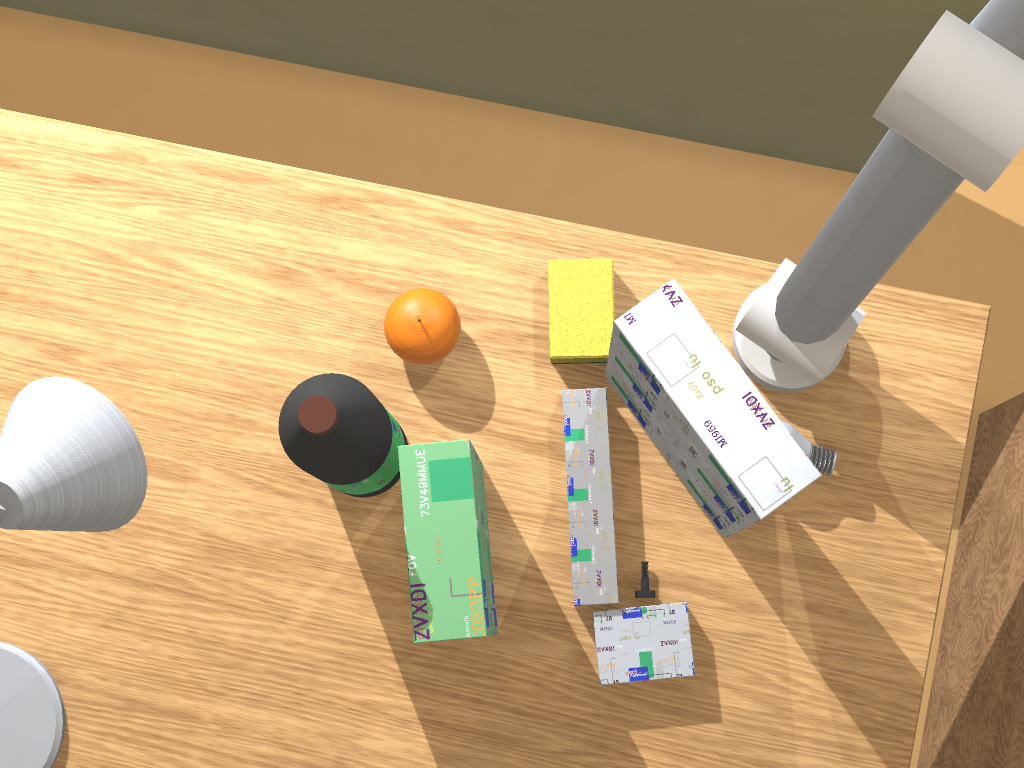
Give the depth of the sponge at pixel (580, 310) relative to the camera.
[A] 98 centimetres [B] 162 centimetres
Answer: B
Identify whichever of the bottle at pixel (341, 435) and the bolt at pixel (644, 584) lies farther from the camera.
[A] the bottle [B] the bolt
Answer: B
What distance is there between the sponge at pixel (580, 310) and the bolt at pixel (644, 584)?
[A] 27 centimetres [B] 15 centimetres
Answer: A
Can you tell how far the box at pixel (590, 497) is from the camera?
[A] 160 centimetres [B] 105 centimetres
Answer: A
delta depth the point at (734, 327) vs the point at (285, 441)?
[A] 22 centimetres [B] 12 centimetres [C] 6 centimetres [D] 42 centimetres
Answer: A
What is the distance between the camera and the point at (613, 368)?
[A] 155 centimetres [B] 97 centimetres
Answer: A
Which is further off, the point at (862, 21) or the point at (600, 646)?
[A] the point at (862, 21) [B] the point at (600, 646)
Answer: A
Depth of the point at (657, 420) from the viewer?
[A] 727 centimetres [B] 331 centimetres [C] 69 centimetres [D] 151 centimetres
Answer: D
